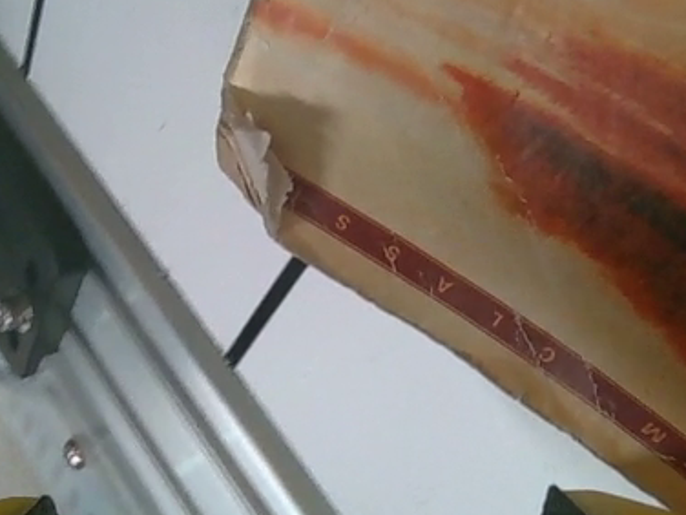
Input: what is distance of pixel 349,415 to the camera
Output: About 14.2 cm.
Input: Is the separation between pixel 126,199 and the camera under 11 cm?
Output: No.
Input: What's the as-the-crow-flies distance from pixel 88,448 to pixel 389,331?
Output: About 14.2 cm.
